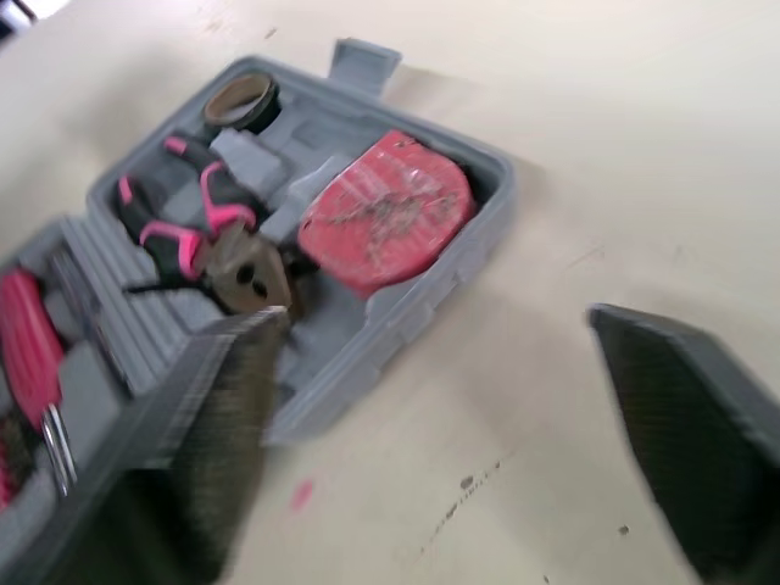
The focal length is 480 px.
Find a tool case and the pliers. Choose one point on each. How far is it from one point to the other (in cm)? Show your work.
Tool case: at (168, 340), depth: about 18.1 cm
Pliers: at (228, 261), depth: about 18.6 cm
Gap across the image: about 3.7 cm
Depth gap = 18.6 - 18.1 = 0.5 cm
Distance = sqrt(gap across the image^2 + depth gap^2) = sqrt(3.7^2 + 0.5^2) = 3.7 cm
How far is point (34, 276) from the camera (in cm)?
24.2
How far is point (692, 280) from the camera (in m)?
0.14
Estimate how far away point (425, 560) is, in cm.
13.0
